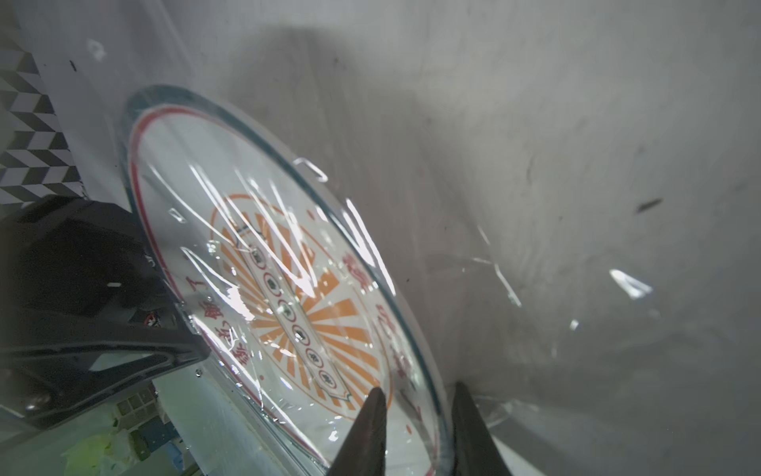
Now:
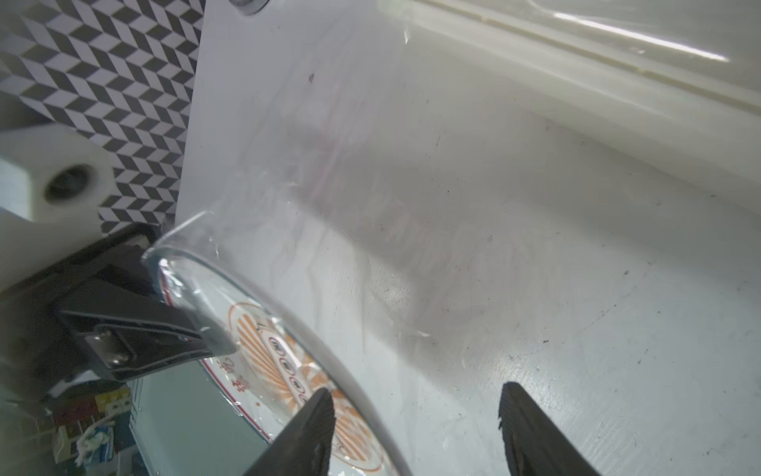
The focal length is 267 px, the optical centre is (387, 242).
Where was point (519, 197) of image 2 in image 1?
out of view
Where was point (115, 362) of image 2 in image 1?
moved
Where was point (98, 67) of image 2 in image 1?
out of view
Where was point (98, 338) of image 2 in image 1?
moved
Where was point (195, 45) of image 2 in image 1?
out of view
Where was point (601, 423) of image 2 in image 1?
out of view
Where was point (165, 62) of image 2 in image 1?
out of view
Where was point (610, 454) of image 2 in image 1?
out of view
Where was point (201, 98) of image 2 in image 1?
out of view
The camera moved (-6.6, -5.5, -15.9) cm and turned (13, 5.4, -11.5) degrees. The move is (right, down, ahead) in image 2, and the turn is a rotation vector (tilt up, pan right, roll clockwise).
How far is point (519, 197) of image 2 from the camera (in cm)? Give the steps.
In image 1: out of view, so can't triangulate
Estimated depth ≈ 21.2 cm
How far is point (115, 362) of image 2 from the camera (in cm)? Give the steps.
In image 1: it moved, so can't triangulate
Estimated depth ≈ 16.3 cm
